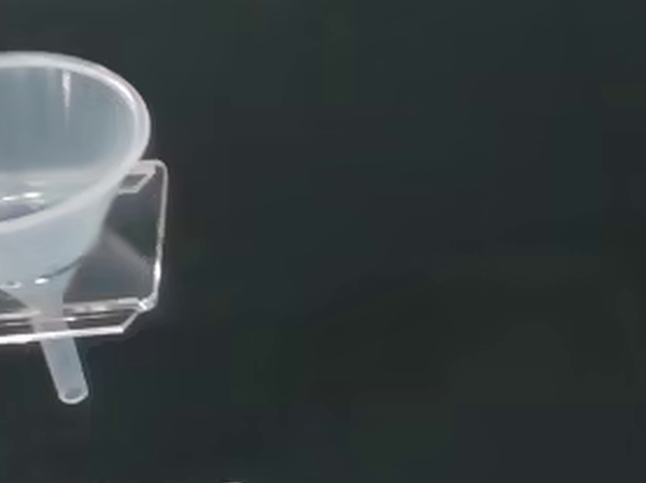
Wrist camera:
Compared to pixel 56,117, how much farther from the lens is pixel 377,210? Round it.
Close to 12 inches.

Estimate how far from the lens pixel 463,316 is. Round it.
27 inches, roughly.

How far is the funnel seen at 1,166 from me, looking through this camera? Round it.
About 19 inches from the camera.

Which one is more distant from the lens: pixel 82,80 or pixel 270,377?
Pixel 270,377 is farther.

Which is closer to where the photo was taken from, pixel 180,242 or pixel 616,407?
That would be pixel 616,407.

